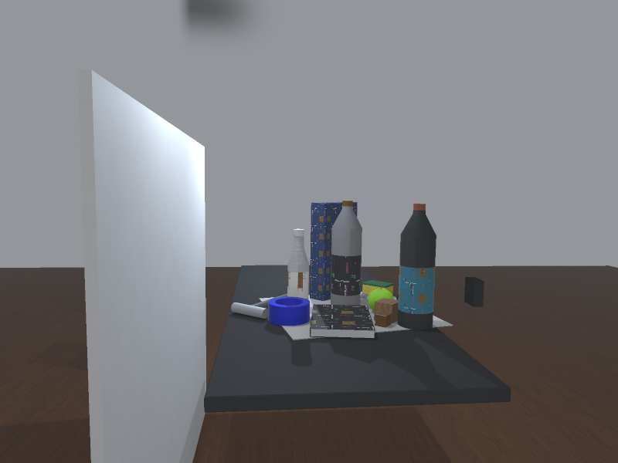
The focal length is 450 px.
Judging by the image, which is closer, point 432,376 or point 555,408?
point 432,376

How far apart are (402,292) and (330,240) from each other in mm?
333

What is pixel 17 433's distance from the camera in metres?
1.848

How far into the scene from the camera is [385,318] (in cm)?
113.3

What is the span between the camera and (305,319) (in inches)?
45.70

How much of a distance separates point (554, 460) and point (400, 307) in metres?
1.123

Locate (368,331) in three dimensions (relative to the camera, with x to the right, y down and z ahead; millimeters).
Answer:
(139, 232, 1052)

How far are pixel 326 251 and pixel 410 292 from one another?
1.130 feet

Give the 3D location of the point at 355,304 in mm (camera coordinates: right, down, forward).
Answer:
(135, 211, 1308)

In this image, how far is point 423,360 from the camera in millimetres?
926

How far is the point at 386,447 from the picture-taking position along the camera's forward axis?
1786mm

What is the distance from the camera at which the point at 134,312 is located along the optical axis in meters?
0.910

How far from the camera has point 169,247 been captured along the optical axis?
124.4 centimetres

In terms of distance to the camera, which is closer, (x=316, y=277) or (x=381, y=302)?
(x=381, y=302)

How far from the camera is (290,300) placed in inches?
48.34

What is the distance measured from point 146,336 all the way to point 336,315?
45.9cm
